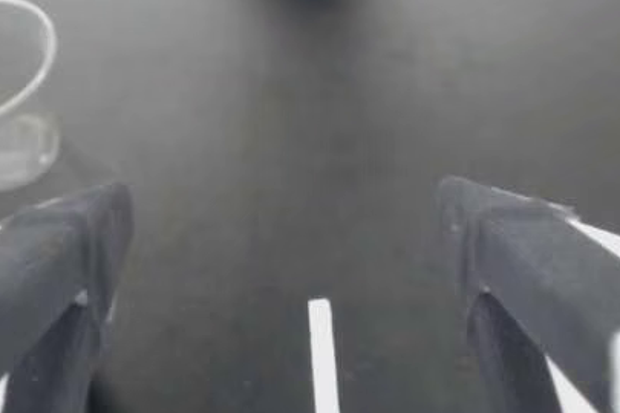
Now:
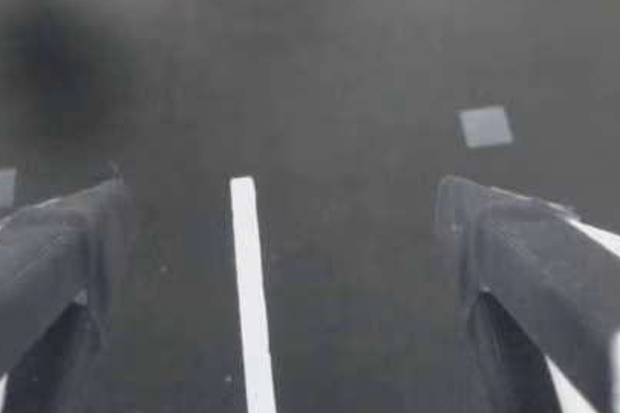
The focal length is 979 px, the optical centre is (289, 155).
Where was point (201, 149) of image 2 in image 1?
[281, 272]
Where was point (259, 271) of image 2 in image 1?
[333, 387]
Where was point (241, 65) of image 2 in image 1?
[318, 195]
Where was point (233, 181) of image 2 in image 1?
[311, 303]
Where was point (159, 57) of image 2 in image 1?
[245, 187]
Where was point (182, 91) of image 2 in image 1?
[265, 218]
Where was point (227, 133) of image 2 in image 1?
[305, 259]
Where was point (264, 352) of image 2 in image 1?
out of view
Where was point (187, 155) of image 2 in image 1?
[269, 278]
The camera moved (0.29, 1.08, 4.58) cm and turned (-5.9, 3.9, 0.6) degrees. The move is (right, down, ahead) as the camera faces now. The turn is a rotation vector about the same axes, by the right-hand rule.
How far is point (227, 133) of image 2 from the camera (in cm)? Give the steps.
Same point in image 1: (305, 259)
Lens distortion: small
Corrected for the turn = (305, 259) rotated by (5.9, -3.9, -0.6) degrees = (239, 158)
Shift in y = 158 - 133 = 25 px
Pixels from centre = 158 - 155 = 3 px
Depth = (focal length × move down - pixels from centre × move ahead) / shift = (979 × 1.08 - 3 × 4.58) / 25 = (1057.32 - 13.74) / 25 = 1043.58 / 25 = 41.7 cm
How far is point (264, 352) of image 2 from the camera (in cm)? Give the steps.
Same point in image 1: out of view, so can't triangulate
Depth by eye ≈ 35.7 cm
